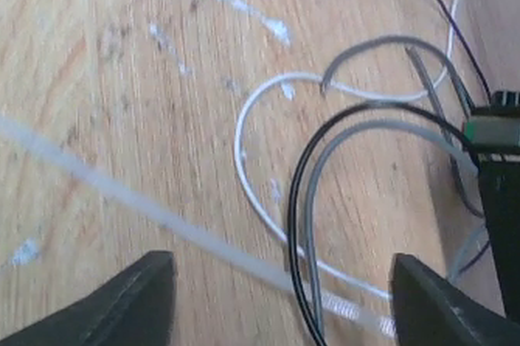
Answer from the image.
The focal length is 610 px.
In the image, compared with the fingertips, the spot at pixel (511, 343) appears lower.
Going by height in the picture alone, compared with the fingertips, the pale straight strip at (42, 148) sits higher.
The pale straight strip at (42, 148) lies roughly 7.2 cm from the fingertips.
